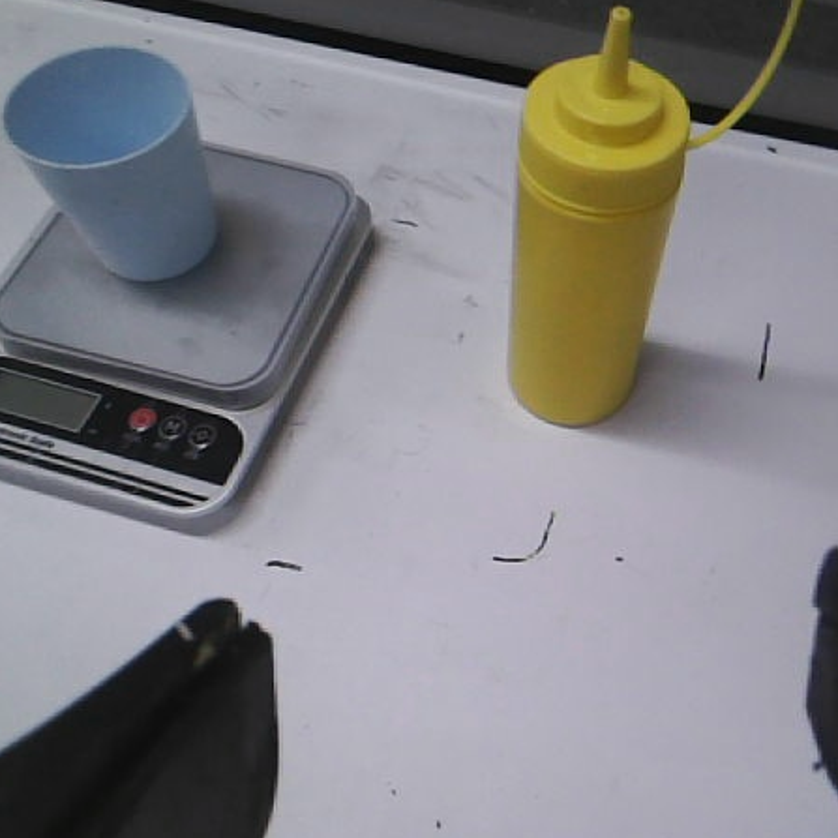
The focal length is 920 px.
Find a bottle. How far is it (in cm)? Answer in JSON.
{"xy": [604, 135], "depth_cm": 31.3}
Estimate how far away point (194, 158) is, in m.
0.400
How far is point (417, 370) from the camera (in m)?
0.464
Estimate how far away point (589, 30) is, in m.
0.545
